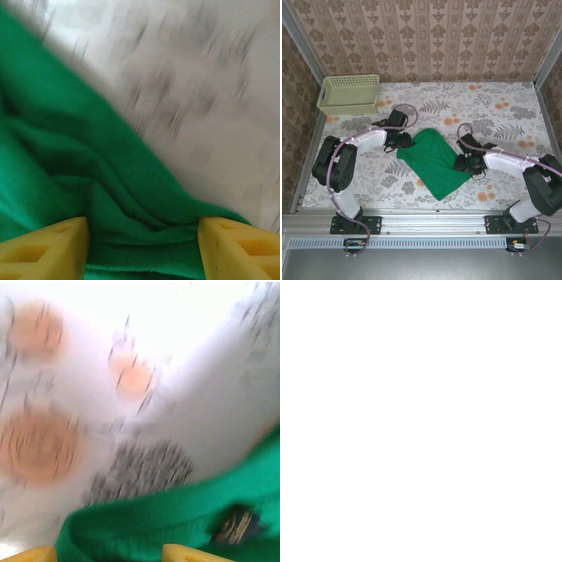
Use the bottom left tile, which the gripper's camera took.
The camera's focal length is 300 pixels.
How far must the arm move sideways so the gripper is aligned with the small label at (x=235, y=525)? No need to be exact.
right 5 centimeters

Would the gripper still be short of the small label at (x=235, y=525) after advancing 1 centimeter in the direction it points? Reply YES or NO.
YES

